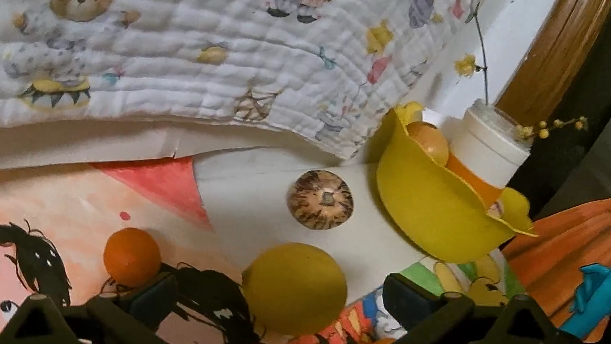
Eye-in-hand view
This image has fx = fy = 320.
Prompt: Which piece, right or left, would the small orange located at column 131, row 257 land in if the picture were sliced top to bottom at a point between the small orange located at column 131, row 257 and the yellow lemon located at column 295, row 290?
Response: left

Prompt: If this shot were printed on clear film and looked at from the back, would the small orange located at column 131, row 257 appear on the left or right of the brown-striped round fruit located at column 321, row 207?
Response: right

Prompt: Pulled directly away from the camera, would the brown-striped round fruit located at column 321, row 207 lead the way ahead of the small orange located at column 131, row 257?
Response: yes

